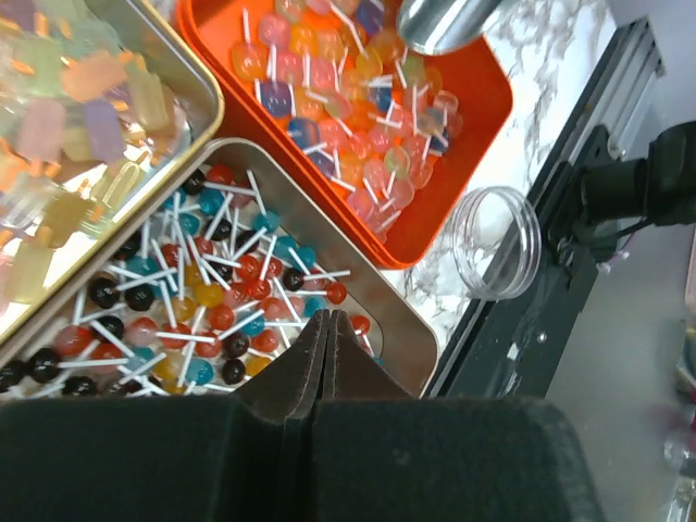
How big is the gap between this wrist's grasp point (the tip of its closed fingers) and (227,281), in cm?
10.8

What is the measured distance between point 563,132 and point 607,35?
0.189m

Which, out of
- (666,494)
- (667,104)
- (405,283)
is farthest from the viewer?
(667,104)

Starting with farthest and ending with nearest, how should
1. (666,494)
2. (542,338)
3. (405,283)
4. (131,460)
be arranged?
(666,494) → (542,338) → (405,283) → (131,460)

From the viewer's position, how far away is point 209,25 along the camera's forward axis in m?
0.243

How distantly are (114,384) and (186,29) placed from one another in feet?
0.547

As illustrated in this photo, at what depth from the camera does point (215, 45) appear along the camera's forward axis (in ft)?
0.806

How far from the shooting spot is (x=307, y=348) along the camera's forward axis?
105 millimetres

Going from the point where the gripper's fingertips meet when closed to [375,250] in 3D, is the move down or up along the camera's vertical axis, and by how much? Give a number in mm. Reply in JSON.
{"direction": "up", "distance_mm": 28}

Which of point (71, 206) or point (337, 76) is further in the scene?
point (337, 76)

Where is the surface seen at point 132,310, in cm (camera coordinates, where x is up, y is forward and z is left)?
(-2.2, 21.2, 10.9)

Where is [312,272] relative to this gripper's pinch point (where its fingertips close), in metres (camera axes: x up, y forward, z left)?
(0.015, 0.121, 0.018)

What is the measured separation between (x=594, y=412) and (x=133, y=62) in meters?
0.559

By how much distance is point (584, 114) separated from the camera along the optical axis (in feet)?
1.659

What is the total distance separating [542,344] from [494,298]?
16.6 cm

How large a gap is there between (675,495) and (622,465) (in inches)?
7.50

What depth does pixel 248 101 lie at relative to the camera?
20.1cm

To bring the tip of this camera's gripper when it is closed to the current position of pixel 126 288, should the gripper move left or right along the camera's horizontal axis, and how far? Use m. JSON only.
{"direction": "left", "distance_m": 0.100}

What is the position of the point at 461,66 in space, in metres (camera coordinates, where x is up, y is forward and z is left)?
(0.154, 0.328, -0.086)

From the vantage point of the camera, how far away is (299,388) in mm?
81

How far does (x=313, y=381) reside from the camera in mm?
85

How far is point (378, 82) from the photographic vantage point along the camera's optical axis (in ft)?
1.010

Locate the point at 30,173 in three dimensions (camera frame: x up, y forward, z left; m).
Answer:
(0.041, 0.185, 0.140)

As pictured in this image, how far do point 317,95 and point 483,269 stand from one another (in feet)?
0.695

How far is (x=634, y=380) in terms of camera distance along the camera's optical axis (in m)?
0.560

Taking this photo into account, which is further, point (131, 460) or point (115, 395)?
point (115, 395)

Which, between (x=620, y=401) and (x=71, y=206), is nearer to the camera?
(x=71, y=206)
